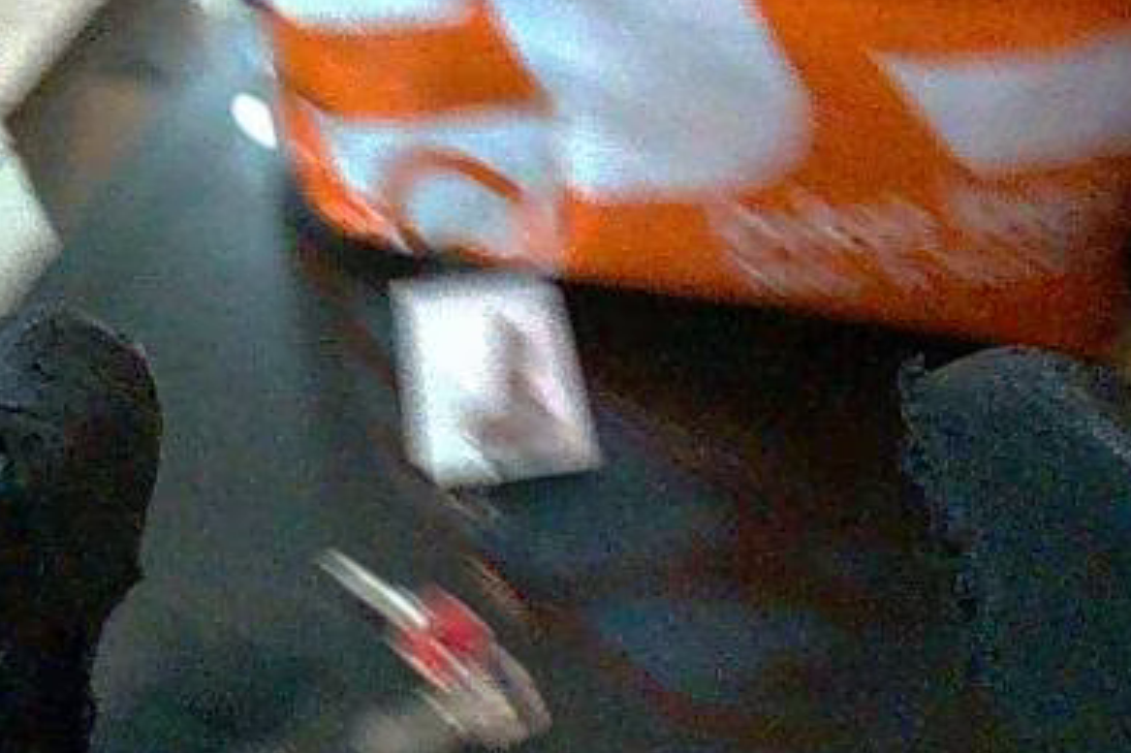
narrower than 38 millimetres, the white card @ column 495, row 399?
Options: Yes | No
No
